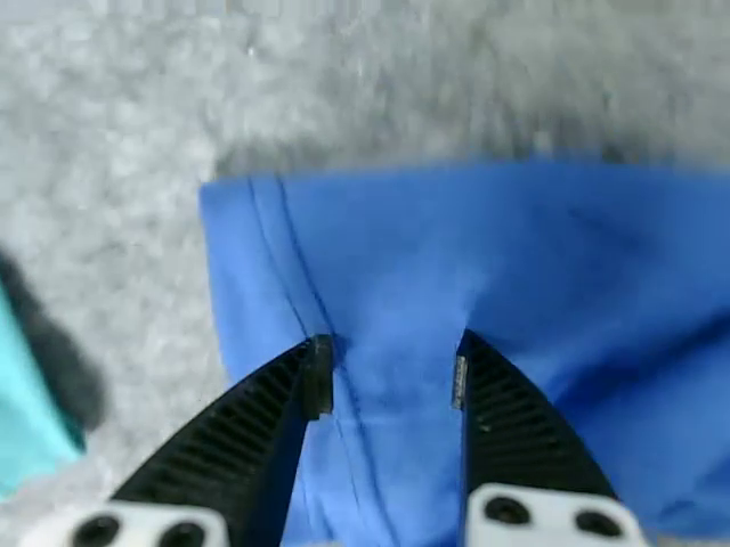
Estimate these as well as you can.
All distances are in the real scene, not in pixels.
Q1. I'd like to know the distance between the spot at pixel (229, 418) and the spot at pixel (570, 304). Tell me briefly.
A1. Roughly 0.085 metres in a straight line.

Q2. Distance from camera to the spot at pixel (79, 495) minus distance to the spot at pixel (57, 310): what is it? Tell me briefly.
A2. 0.040 metres more distance.

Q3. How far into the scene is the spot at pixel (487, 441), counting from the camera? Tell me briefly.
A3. The camera is 0.091 metres from the spot at pixel (487, 441).

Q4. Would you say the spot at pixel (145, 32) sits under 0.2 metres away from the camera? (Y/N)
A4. Y

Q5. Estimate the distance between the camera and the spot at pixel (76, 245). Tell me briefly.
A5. It's 0.124 metres away.

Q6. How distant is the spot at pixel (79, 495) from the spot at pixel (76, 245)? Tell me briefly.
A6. 0.098 metres or so.

